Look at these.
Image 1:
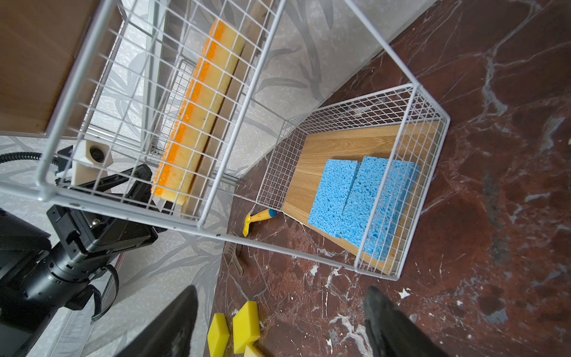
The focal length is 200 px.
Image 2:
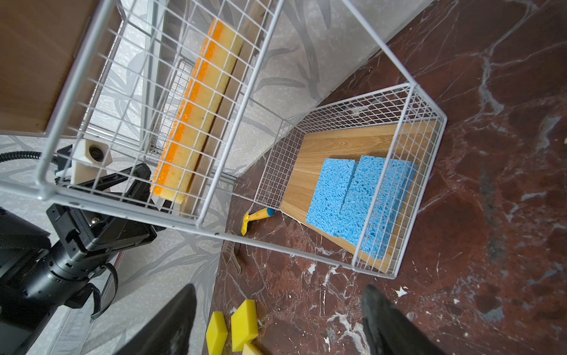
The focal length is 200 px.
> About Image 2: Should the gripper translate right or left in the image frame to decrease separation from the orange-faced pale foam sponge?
left
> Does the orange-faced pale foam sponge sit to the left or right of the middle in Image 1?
left
